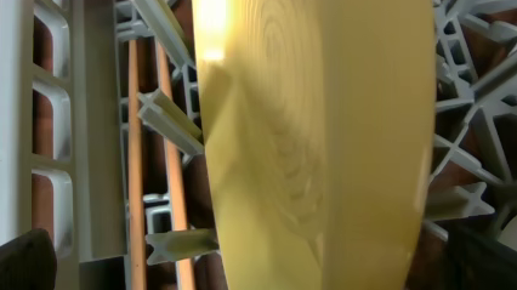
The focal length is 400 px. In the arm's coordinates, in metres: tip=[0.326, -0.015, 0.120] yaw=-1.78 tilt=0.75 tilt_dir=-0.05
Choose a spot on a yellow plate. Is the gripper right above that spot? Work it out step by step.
Yellow plate: pixel (333, 219)
Spot straight below the gripper: (273, 252)
Error right in the image ≈ 0.019 m
Error up in the image ≈ 0.007 m
Image right, in the arm's axes = (cos(yaw), sin(yaw)) = (cos(-1.78), sin(-1.78)) = (-0.208, -0.978)
Image up, in the arm's axes = (-sin(yaw), cos(yaw)) = (0.978, -0.208)
Move = error right · image right + error up · image up = 0.019 · (-0.208, -0.978) + 0.007 · (0.978, -0.208) = (0.003, -0.020) m
Goal = tip + move = (0.326, -0.015) + (0.003, -0.020) = (0.329, -0.035) m
Distance to move = √(0.003² + (-0.020)²) = 0.02022 m
Lined up (within 0.02 m)? 0.02022 ≥ 0.02, so no
